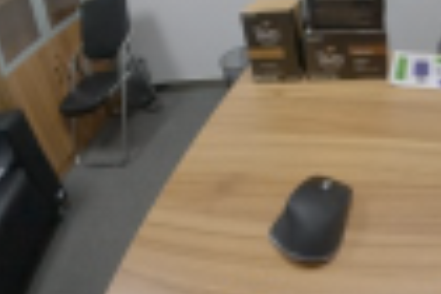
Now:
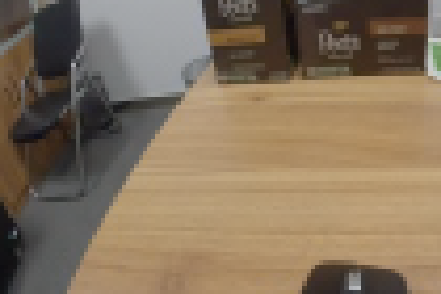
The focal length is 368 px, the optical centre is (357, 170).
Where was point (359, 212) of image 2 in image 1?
[324, 157]
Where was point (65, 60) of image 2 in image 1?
[112, 46]
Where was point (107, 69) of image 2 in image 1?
[150, 54]
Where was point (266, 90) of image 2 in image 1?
[284, 87]
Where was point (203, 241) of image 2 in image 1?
[242, 168]
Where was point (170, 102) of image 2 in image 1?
[207, 86]
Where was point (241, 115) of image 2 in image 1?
[267, 103]
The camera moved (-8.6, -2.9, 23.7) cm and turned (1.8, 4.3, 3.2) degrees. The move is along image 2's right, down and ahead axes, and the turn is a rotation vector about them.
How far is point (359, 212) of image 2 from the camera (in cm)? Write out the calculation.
Match in image 1: (324, 157)
Lens distortion: small
Corrected for the turn = (324, 157) rotated by (-1.8, -4.3, -3.2) degrees = (296, 171)
Parallax in x = 296 − 359 = -63 px
Pixels from centre = 296 − 357 = -61 px
Depth = (focal length × move right − pixels from centre × move ahead) / parallax = (368 × (-8.6) − (-61) × 23.7) / (-63) = (-3164.8 − (-1445.7)) / (-63) = -1719.1 / (-63) = 27.3 cm
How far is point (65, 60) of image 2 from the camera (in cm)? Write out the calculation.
Match in image 1: (112, 46)
Lens distortion: too large to triangulate
Depth ≈ 125.8 cm
